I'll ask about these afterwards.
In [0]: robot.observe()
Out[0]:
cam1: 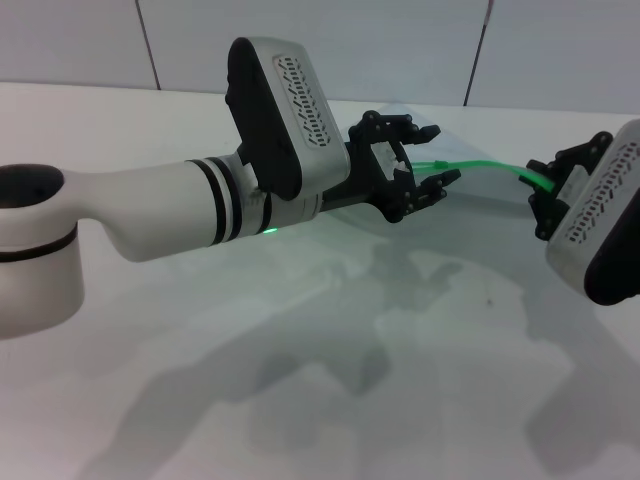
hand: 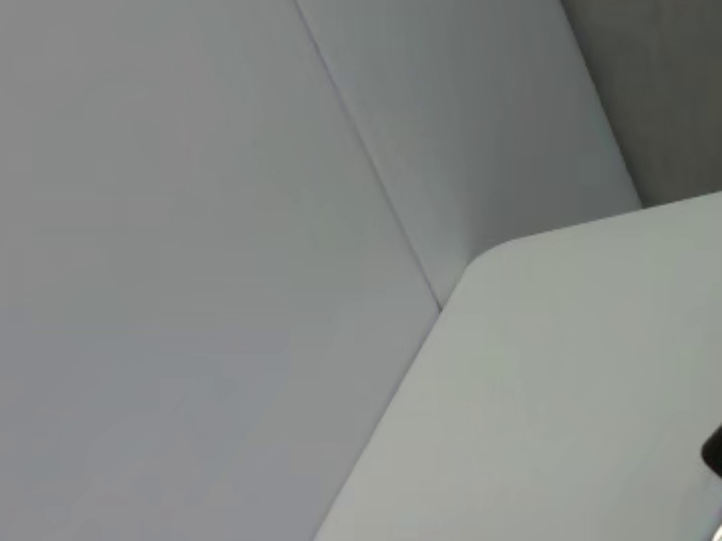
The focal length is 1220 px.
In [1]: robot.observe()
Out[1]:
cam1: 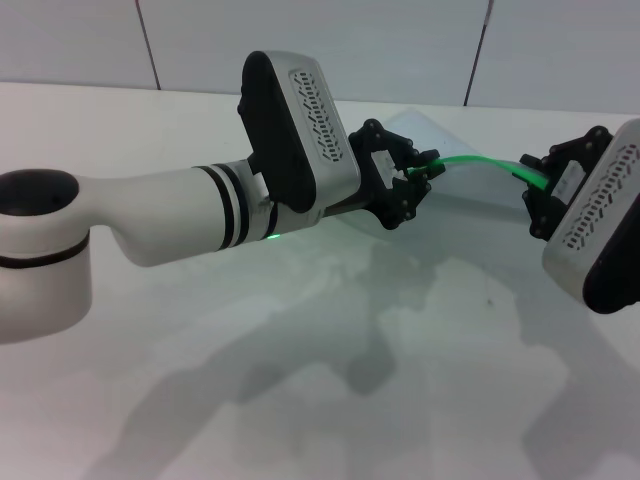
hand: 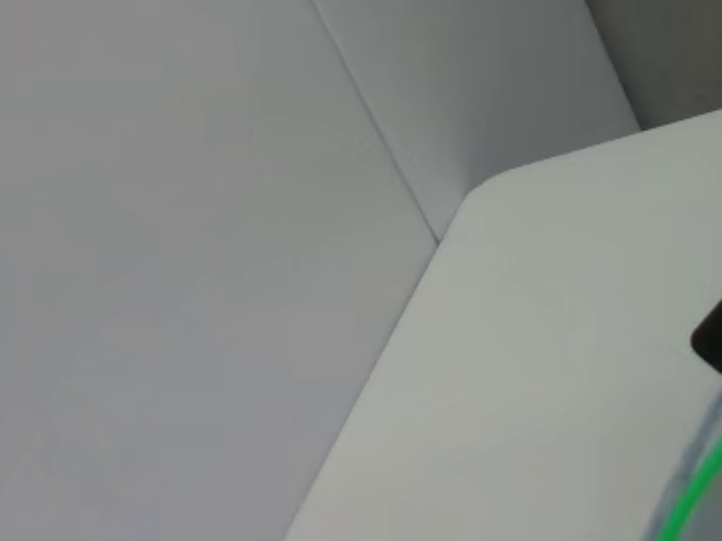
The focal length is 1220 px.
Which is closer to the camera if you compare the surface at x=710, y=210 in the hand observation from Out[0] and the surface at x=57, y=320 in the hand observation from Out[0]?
the surface at x=57, y=320 in the hand observation from Out[0]
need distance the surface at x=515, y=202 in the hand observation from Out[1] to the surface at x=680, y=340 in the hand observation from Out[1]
20.4 cm
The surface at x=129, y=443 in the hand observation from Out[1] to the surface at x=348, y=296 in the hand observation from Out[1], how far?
18.0 cm
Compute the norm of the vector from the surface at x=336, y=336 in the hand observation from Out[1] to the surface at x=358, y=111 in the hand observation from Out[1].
13.2 cm
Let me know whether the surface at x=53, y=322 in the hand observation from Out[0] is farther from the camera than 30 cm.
yes
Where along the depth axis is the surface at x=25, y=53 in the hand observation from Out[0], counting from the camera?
45.7 cm
